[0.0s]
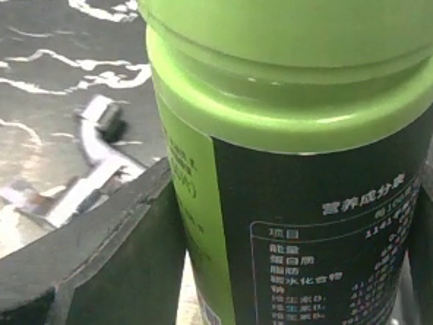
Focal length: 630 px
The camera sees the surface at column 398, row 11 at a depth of 7.2 centimetres.
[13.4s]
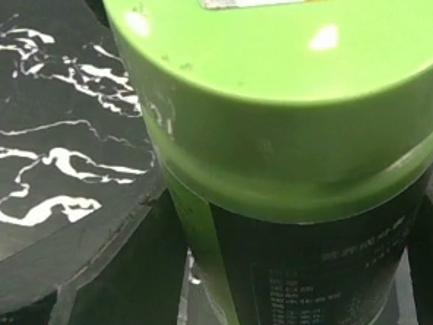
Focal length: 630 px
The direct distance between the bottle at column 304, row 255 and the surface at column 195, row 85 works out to 3.9 centimetres.
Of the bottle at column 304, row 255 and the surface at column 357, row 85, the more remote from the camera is the bottle at column 304, row 255.
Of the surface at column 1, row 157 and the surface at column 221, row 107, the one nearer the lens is the surface at column 221, row 107.
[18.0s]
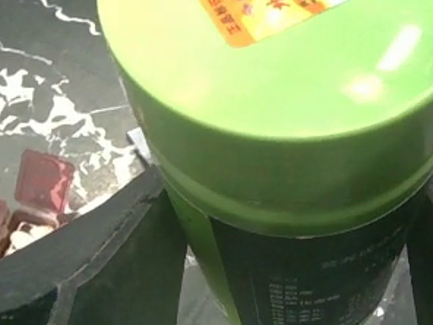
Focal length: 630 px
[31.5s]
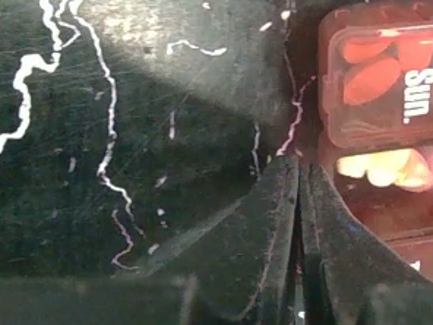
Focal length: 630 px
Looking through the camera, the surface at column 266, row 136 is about 14.9 centimetres away.
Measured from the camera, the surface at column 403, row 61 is 13.1 centimetres away.
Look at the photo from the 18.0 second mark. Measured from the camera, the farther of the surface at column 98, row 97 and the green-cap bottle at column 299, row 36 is the surface at column 98, row 97.
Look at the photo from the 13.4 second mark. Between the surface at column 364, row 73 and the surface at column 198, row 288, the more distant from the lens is the surface at column 198, row 288.
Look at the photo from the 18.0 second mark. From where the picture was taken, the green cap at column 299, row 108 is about 6.6 centimetres away.
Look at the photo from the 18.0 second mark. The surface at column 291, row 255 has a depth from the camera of 9.3 centimetres.
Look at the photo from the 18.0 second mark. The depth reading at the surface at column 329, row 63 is 6.8 centimetres.
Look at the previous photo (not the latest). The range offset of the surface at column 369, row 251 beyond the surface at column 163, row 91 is 2.9 centimetres.
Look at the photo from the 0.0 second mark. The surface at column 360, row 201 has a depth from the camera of 9.8 centimetres.
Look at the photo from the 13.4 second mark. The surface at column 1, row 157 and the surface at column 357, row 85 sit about 44.3 centimetres from each other.
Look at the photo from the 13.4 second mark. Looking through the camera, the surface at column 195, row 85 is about 6.8 centimetres away.
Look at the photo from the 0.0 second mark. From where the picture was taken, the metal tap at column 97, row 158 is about 36.8 centimetres away.
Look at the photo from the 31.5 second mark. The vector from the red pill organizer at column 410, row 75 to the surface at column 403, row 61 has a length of 0.4 centimetres.
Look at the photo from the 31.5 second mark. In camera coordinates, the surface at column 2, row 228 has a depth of 12.6 centimetres.
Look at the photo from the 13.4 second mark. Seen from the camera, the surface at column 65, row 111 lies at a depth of 50.8 centimetres.
